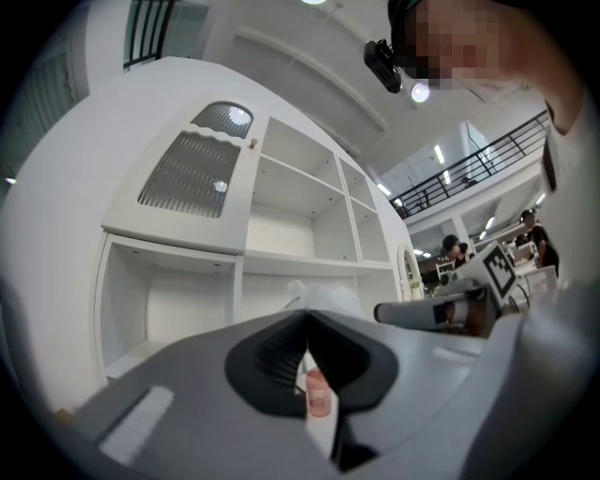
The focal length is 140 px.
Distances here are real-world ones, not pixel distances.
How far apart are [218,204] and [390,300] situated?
0.81 m

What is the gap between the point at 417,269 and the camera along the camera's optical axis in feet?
5.41

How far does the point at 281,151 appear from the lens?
27.33 inches

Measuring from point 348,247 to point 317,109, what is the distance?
4.73m

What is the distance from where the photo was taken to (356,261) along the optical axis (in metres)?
0.50

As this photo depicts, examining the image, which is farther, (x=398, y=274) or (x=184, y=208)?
(x=398, y=274)

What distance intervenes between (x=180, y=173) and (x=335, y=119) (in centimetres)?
503.8

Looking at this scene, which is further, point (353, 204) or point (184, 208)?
point (353, 204)

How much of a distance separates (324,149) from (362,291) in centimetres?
83.1

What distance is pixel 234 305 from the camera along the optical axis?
240 millimetres

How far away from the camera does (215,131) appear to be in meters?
0.32

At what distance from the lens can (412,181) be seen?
13.752ft

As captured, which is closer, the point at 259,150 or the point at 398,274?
the point at 259,150

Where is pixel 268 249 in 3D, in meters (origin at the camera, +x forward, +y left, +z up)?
(0.580, 0.137, -0.045)

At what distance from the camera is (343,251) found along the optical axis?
55.6 centimetres

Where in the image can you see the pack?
[325, 293]

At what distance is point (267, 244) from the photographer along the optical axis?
587mm

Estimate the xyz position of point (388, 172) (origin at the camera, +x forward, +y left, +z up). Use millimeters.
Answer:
(4334, -3128, 2380)
